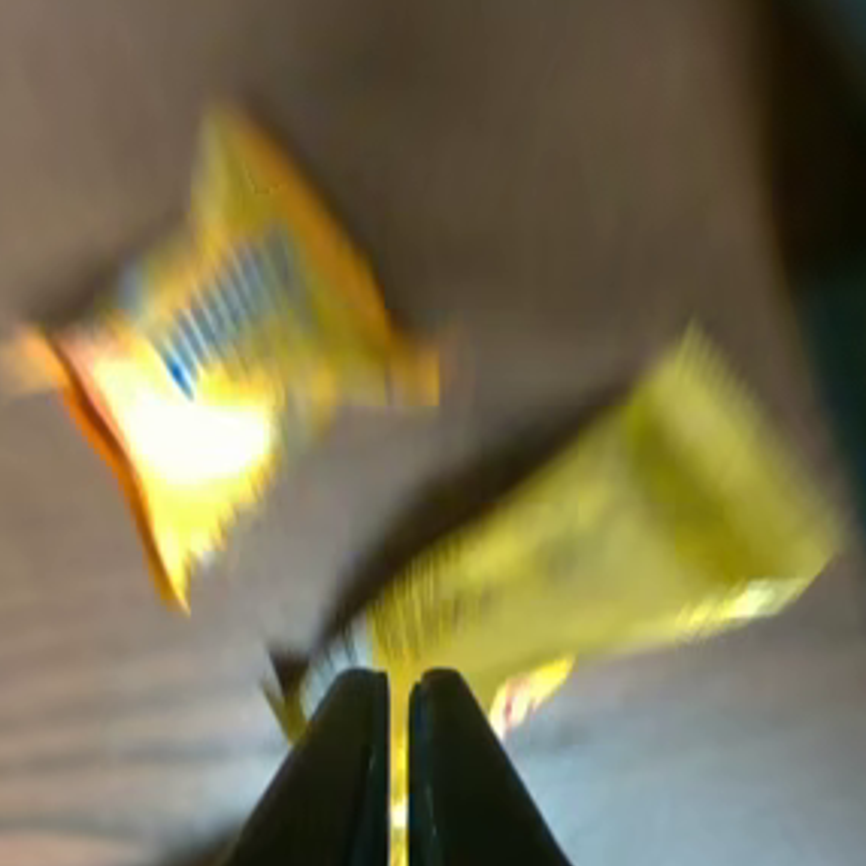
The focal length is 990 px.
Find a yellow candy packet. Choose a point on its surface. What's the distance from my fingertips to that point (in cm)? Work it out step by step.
Where the fingertips would meet: pixel (381, 719), depth ≈ 9.5 cm
Yellow candy packet: pixel (240, 337), depth ≈ 17.3 cm
Ahead = object depth - fingertip depth = 17.3 - 9.5 = 7.8 cm
Right of the fingertips ≈ -2.5 cm
Down from the fingertips ≈ -4.0 cm
Straight-line distance = √(ahead² + right² + down²) = √(7.8² + (-2.5)² + (-4.0)²) = 9.1 cm
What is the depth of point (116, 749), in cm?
21.4
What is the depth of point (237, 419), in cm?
17.4
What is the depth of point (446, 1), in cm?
20.6
